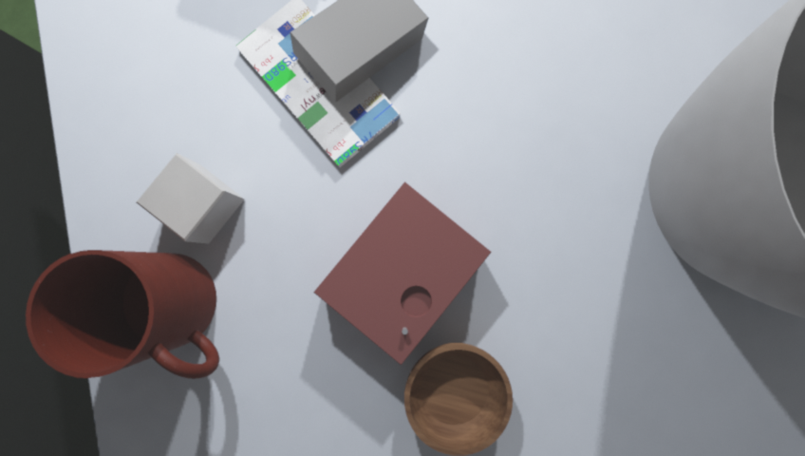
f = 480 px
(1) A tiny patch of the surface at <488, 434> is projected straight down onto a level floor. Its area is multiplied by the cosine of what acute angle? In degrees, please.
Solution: 81 deg
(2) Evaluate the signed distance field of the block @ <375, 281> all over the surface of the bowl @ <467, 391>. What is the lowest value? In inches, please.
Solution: 0.4 inches
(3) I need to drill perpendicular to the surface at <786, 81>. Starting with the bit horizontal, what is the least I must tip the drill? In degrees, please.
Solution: 16 deg
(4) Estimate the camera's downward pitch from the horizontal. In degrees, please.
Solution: 86 deg
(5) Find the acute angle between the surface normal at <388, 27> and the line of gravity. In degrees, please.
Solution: 10 deg
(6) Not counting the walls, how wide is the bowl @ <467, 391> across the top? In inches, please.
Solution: 3.0 inches
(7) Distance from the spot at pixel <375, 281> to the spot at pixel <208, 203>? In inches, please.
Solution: 5.6 inches
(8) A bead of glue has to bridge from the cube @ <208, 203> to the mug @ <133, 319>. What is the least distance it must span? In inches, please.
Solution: 0.7 inches
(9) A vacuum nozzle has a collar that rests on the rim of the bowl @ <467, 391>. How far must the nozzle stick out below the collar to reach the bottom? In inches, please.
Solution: 1.1 inches
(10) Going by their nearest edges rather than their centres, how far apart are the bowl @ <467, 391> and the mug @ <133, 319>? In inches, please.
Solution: 5.7 inches
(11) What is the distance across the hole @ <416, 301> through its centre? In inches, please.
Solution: 0.9 inches
